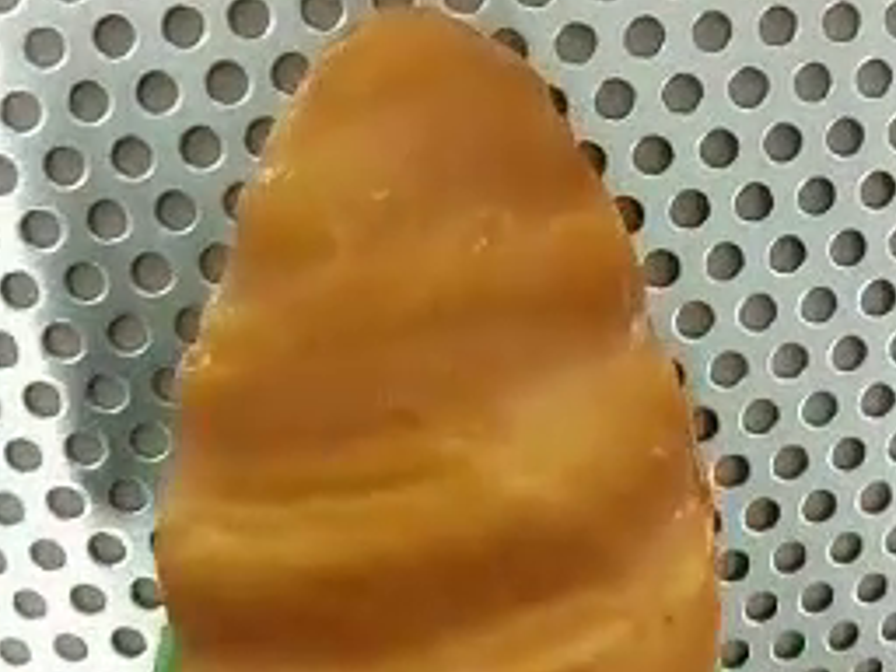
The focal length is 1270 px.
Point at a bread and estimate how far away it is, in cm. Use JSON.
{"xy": [439, 540], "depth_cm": 10.7}
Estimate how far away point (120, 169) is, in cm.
14.4
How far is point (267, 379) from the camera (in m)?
0.11
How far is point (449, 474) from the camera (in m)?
0.11
